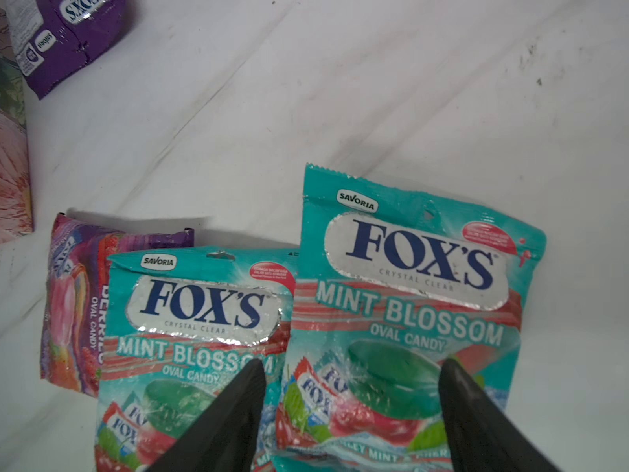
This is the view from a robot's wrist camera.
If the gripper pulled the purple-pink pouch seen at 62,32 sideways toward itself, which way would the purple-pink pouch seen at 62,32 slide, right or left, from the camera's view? right
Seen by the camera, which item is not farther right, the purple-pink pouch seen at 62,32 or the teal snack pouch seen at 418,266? the purple-pink pouch
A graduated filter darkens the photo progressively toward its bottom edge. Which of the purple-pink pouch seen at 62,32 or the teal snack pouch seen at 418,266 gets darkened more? the teal snack pouch
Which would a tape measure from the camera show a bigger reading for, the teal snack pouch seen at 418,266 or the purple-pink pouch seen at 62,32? the purple-pink pouch
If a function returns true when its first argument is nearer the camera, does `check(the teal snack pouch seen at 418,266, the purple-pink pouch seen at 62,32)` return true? yes
